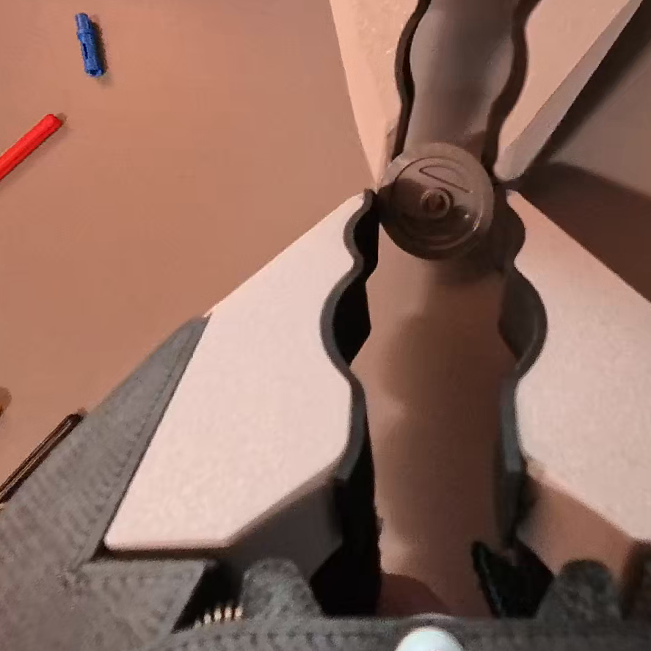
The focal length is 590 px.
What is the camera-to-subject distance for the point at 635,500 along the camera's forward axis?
64 millimetres

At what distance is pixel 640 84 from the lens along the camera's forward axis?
0.484ft

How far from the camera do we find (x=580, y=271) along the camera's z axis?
9.6 cm

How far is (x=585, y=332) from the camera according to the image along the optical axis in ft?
0.278

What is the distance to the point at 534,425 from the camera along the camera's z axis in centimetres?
7.3

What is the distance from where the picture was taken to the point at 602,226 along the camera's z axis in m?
0.147

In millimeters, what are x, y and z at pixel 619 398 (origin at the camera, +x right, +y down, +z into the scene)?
(40, 10, 75)

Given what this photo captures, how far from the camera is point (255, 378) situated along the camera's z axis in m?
0.087

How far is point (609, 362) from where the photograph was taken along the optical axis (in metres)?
0.080

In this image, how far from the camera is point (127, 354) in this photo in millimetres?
193
